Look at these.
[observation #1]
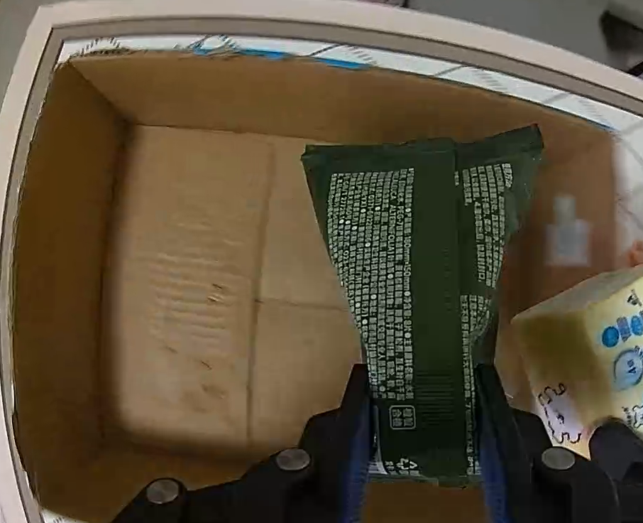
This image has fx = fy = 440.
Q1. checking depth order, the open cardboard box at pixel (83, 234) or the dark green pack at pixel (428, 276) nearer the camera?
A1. dark green pack

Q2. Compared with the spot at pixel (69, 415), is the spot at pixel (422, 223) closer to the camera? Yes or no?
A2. Yes.

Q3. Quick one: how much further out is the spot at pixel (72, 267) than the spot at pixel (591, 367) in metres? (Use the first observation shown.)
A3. 0.133

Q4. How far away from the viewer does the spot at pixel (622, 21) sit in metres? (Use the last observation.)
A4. 0.696

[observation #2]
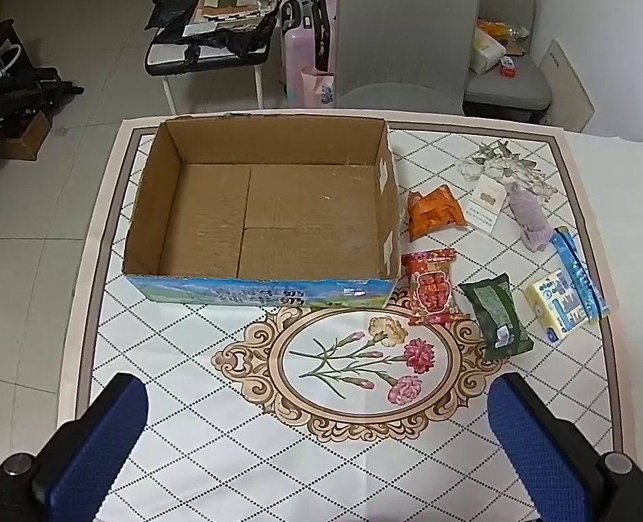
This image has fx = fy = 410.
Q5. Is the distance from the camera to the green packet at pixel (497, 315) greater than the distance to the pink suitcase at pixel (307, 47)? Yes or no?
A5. No.

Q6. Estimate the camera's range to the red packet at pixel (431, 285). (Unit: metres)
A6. 0.554

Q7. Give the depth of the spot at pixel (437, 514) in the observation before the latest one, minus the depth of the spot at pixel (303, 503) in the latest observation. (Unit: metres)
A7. -0.228

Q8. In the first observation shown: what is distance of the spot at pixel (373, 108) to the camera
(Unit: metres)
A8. 0.247

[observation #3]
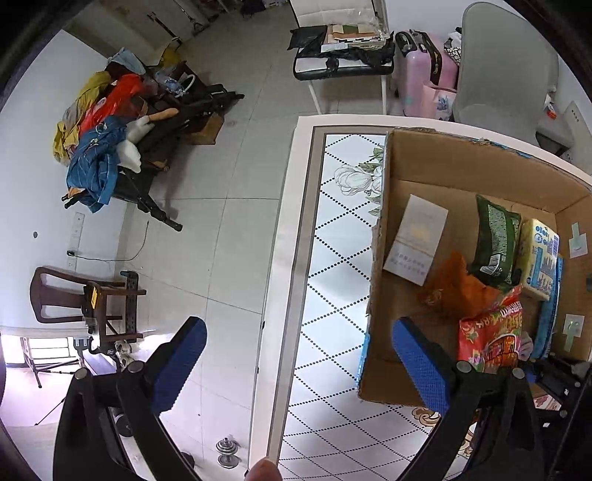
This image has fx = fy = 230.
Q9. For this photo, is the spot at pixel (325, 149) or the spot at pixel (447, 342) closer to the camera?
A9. spot at pixel (447, 342)

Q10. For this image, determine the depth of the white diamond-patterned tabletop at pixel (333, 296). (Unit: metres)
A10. 0.293

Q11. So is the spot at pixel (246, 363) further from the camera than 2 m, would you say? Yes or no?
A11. No.

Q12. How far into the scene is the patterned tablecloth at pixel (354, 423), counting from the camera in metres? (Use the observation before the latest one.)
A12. 0.502

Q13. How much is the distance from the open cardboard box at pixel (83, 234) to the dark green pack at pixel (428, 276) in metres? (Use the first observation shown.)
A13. 0.244

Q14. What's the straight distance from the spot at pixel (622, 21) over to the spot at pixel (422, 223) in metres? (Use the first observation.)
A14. 1.004

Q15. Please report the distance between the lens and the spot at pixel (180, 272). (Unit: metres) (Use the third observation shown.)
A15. 1.311

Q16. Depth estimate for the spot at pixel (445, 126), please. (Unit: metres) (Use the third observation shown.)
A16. 0.266

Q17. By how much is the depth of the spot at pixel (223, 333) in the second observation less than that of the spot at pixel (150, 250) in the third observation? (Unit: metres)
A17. 0.896

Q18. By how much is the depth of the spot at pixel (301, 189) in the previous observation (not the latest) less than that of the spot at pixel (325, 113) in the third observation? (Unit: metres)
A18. 0.517

